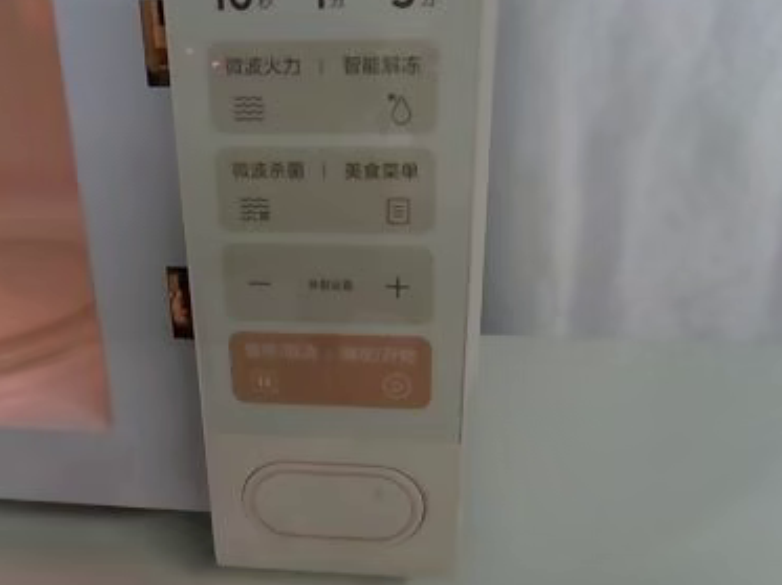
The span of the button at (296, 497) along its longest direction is 2 inches.
